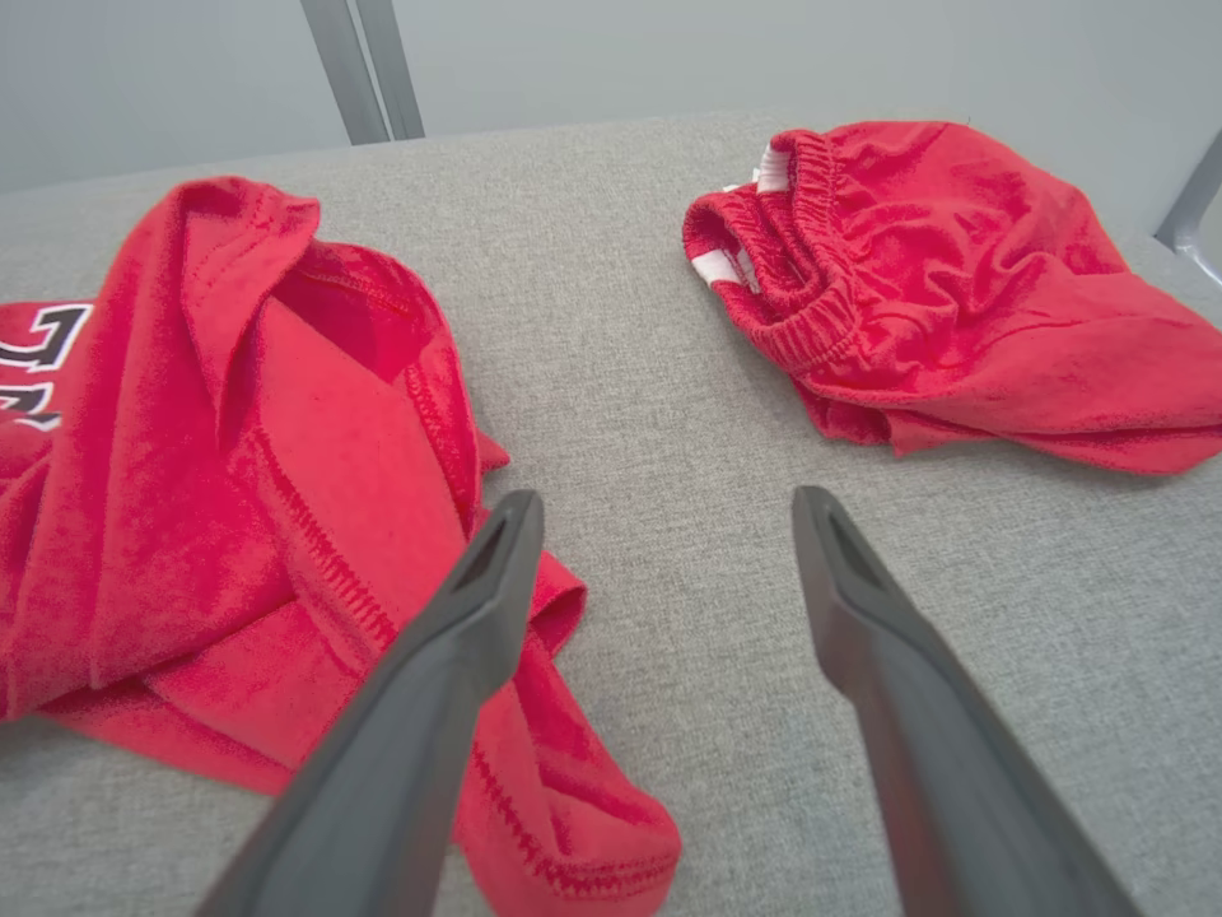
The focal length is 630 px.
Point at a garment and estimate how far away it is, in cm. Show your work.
Position in the image: (912, 265)
Edge pixels: (773, 138), (1111, 468)
Span in pixels = √((1111 - 773)² + (468 - 138)²) = 472 px
Actual span ≈ 16.6 cm
Distance from the camera = focal length · actual span / span in pixels = 630 · 16.6 / 472 = 22.2 cm
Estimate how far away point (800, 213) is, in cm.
22.7
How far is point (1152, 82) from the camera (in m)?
0.69
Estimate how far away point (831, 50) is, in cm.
64.2
